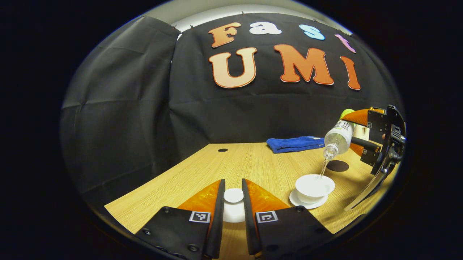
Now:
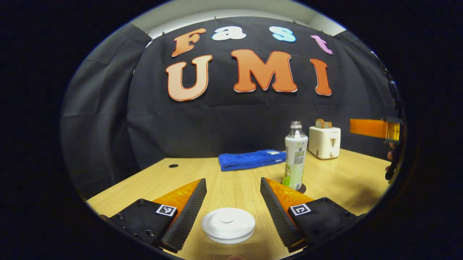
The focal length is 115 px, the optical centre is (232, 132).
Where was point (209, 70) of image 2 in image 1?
[255, 61]
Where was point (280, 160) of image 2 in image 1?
[322, 145]
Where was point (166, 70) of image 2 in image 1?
[210, 60]
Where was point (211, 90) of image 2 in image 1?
[258, 79]
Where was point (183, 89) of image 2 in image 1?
[230, 77]
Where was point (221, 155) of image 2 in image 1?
[270, 139]
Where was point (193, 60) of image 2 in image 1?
[237, 51]
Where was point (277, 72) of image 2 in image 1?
[316, 66]
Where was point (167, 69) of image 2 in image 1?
[210, 59]
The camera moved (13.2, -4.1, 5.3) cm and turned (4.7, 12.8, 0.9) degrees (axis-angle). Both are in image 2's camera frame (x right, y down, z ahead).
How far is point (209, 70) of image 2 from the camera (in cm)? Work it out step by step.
In image 1: (255, 61)
Lens distortion: too large to triangulate
Depth ≈ 56.9 cm
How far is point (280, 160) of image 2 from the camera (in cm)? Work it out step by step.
In image 1: (322, 145)
Lens distortion: too large to triangulate
Depth ≈ 51.8 cm
